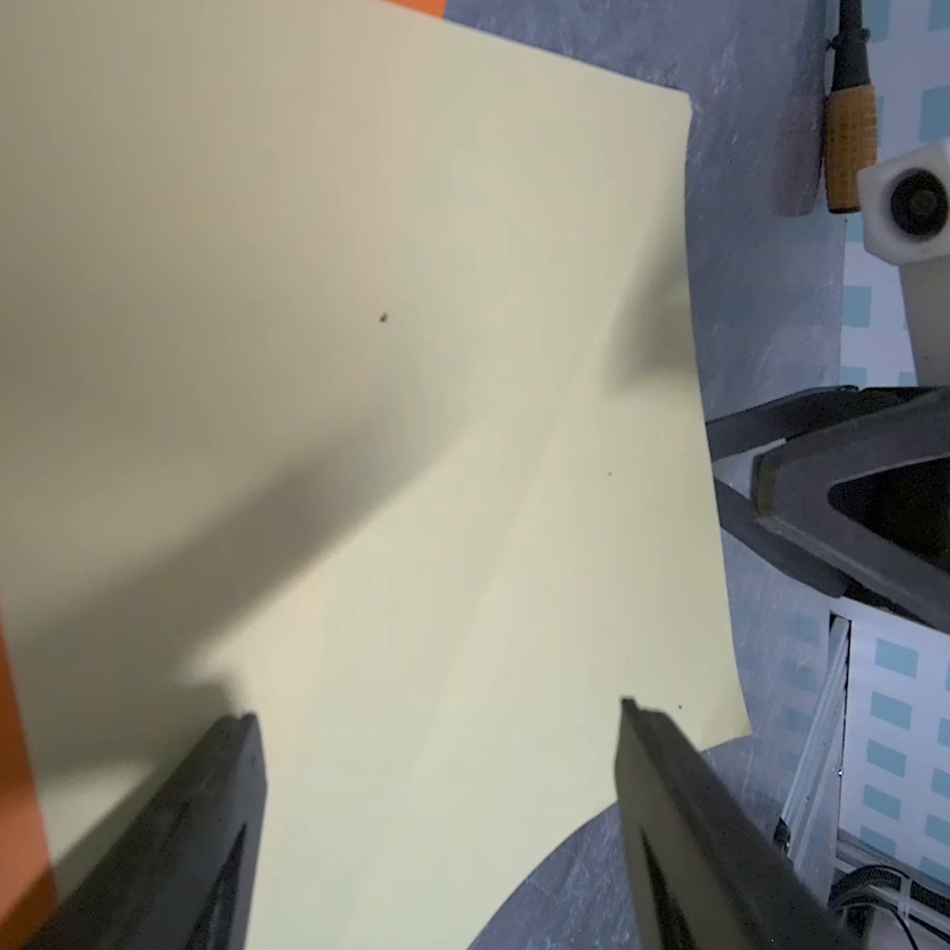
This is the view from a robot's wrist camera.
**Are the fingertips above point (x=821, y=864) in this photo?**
yes

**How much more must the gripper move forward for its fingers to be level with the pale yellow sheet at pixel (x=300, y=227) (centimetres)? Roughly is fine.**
approximately 3 centimetres

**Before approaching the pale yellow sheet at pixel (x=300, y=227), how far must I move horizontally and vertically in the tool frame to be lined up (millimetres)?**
19 millimetres left, then 66 millimetres up

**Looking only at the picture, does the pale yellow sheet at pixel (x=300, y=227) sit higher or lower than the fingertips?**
higher

